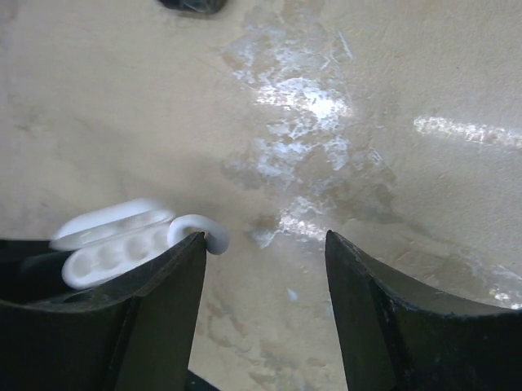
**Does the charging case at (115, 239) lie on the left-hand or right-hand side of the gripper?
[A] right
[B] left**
[B]

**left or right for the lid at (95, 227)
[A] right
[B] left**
[B]

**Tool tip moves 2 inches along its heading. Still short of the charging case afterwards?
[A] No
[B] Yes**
[A]

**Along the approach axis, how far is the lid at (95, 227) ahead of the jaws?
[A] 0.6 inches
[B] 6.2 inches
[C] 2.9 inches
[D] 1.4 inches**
[A]

